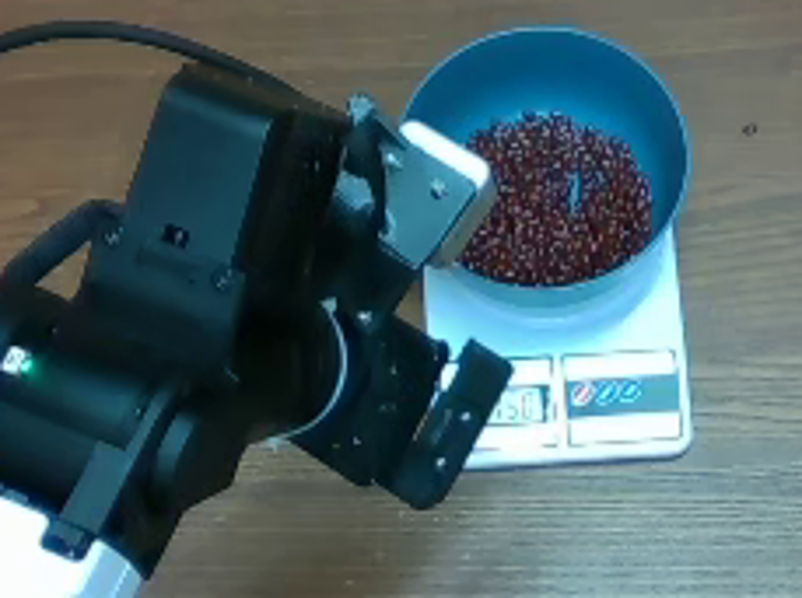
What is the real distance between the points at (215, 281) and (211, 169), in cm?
3.3
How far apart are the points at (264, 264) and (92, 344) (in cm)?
7.8
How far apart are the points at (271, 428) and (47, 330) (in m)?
0.122
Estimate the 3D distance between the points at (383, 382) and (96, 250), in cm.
14.1
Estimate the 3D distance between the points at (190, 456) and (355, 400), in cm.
16.2
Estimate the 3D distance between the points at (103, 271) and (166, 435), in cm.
7.5
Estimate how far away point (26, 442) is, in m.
0.427
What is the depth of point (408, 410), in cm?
59.5
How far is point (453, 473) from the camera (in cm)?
61.3
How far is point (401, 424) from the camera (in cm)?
59.6
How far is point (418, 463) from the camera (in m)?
0.618
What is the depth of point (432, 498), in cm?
61.7
